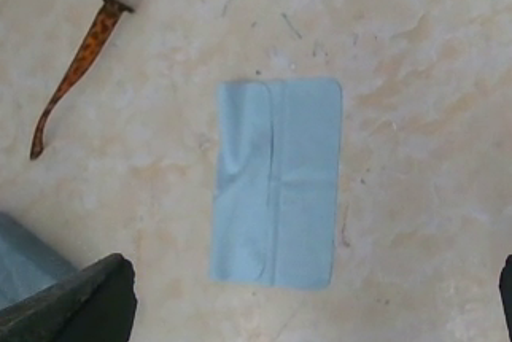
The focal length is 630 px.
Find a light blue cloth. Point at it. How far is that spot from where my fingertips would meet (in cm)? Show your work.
Where the fingertips would meet: pixel (321, 266), depth ≈ 14.9 cm
Light blue cloth: pixel (279, 164), depth ≈ 41.6 cm
Ahead = object depth - fingertip depth = 41.6 - 14.9 = 26.7 cm
Right of the fingertips ≈ -3.5 cm
Down from the fingertips ≈ -3.1 cm
Straight-line distance = √(ahead² + right² + down²) = √(26.7² + (-3.5)² + (-3.1)²) = 27.1 cm
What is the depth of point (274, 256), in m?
0.411
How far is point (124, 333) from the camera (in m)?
0.145
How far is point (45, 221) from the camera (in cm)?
49.1
